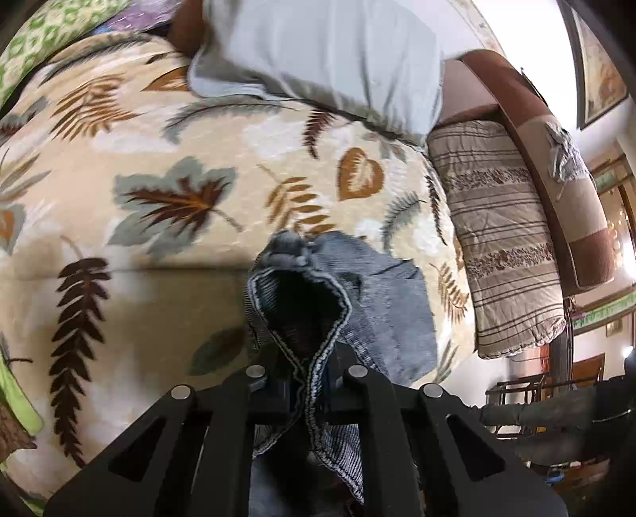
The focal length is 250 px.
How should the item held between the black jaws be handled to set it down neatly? Lower it gently onto a flat surface, then open the jaws and smooth out the folds.
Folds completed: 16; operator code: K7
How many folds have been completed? 16 folds
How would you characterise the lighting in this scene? Bright indoor lighting
How far does the grey-blue corduroy pants at (381, 310) lie from the point of view of this shot in cm? 30 centimeters.
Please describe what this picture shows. A black gripper holds a bunched piece of grey-blue fabric above a leaf-patterned bed cover, with pillows and a furnished room beyond.
Can you tell how far the point at (505, 238) is from the camera in cm? 52 centimeters.
how far is it the grey pillow at (326, 59) to the grey-blue corduroy pants at (381, 310)
I need it in cm. 43 centimeters.
How far is the spot at pixel (408, 200) from the leaf-patterned blanket at (167, 207) in cm? 47 centimeters.
